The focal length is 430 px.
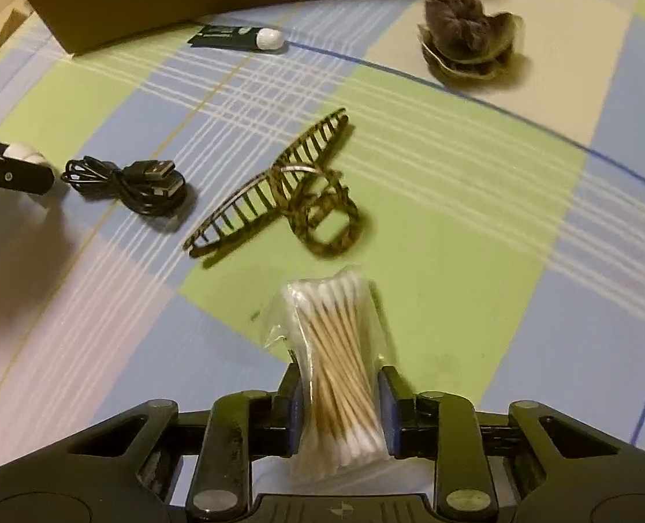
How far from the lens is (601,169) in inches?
7.59

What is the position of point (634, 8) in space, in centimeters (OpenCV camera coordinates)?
(24.8, -20.8, 23.5)

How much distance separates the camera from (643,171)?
7.38 inches

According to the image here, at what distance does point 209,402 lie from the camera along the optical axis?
18.1 cm

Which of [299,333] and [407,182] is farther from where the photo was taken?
[407,182]

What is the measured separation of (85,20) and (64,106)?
0.257 feet

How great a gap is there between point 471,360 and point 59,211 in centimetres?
25.8

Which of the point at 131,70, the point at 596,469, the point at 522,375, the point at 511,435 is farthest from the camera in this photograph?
the point at 131,70

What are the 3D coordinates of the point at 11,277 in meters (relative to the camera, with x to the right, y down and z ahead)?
(-0.206, 0.009, 0.232)

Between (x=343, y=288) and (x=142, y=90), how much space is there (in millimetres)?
234

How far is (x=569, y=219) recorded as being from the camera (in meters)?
0.187

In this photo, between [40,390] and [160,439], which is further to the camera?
[40,390]

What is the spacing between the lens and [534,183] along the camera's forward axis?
0.197 metres

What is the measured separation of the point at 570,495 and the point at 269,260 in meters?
0.169

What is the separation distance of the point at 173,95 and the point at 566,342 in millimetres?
276

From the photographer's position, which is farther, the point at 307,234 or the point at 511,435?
the point at 307,234

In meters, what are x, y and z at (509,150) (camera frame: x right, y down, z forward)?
(0.097, -0.059, 0.206)

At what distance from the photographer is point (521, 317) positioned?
6.87 inches

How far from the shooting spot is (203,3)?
0.926ft

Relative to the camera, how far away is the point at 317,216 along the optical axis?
0.206 metres

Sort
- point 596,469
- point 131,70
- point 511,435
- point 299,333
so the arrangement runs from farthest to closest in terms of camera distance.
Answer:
point 131,70 > point 299,333 > point 511,435 > point 596,469

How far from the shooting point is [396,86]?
0.234m

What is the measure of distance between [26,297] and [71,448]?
0.688 ft
